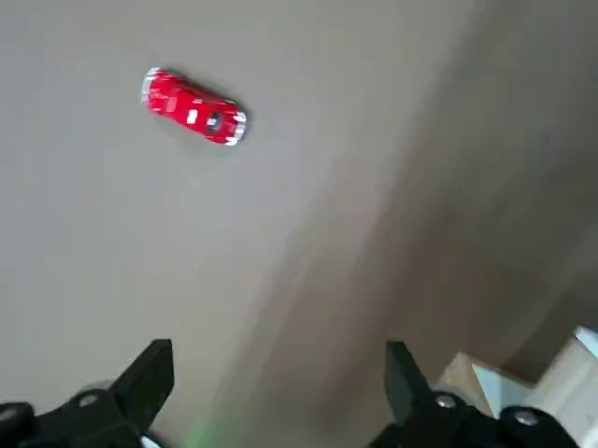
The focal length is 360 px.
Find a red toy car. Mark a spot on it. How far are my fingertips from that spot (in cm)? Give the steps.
Where the fingertips would meet: pixel (281, 346), depth ≈ 15.6 cm
Red toy car: pixel (195, 105), depth ≈ 37.4 cm
Forward = object depth − fingertip depth = 37.4 − 15.6 = 21.8 cm
Right of the fingertips ≈ -10.0 cm
Down from the fingertips ≈ -17.8 cm
Total distance = √(forward² + right² + down²) = √(21.8² + (-10.0)² + (-17.8)²) = 29.9 cm
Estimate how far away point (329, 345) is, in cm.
47.5
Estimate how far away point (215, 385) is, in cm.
52.7
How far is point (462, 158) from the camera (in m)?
0.376
